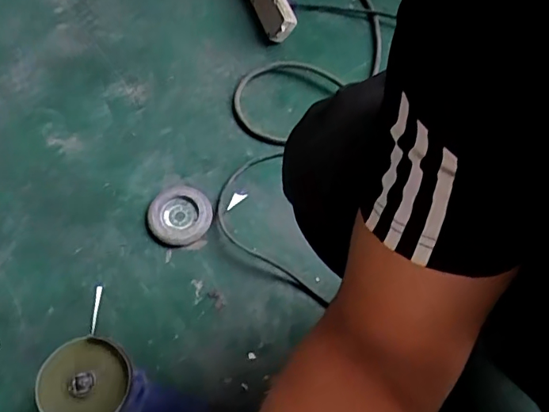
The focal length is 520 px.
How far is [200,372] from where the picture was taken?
0.708 metres

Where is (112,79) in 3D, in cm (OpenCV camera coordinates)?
(-27.6, -21.5, 89.0)

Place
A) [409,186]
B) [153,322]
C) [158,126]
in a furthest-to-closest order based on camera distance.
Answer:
[158,126], [153,322], [409,186]

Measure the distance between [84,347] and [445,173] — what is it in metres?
0.506

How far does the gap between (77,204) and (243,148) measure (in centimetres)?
27.2

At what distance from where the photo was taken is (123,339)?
727 mm

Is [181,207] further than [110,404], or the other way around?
[181,207]

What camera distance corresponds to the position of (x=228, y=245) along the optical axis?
0.787 m

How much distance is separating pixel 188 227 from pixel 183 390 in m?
0.231

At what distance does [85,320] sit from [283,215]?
1.055 ft

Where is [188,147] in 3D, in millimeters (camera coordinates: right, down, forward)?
(-142, -97, 869)

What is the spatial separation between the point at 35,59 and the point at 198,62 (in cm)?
28.4

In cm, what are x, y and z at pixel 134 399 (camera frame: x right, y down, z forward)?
(-16.7, 23.1, 62.5)

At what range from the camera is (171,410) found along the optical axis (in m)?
0.648

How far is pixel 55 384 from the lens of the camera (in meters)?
0.613

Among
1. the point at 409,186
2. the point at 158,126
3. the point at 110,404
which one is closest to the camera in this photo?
the point at 409,186

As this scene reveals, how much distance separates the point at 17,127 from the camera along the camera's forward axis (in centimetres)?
86.5

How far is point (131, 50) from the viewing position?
89.3 cm

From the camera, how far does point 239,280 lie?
2.489 feet

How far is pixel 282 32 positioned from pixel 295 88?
109mm

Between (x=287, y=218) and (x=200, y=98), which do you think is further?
(x=200, y=98)

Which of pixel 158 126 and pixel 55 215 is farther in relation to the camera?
pixel 158 126

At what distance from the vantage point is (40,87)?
88.5cm
